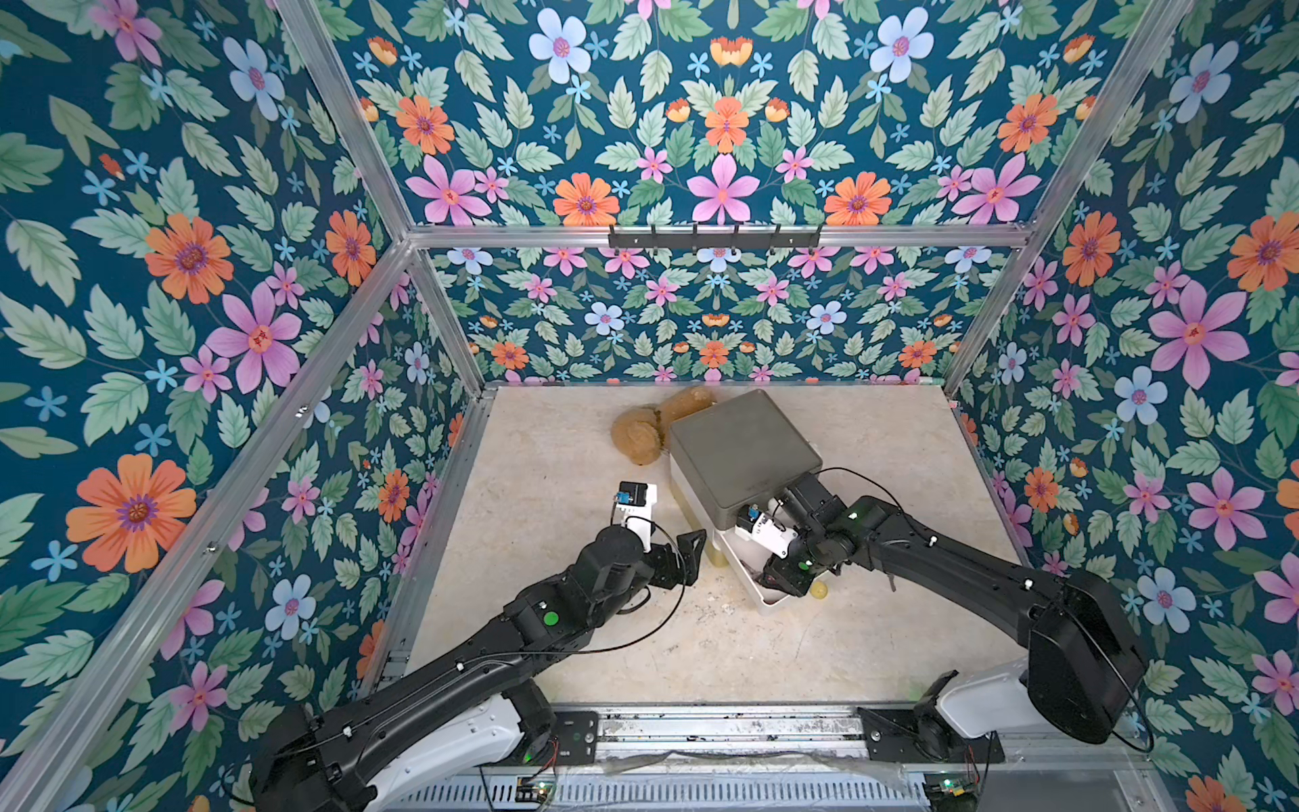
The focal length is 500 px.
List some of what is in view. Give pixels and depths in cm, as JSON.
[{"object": "brown plush teddy bear", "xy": [643, 433], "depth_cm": 99.3}, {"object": "aluminium front rail", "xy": [665, 758], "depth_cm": 73.5}]
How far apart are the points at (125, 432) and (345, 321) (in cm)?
33.1
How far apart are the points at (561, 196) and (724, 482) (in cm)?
59.9
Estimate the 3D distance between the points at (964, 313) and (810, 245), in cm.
43.7
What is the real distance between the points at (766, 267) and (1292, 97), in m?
0.70
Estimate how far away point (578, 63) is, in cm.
74.4
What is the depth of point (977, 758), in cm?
72.7
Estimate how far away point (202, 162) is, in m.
0.58
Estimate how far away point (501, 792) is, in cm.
71.5
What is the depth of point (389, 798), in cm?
50.0
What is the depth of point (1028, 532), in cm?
99.5
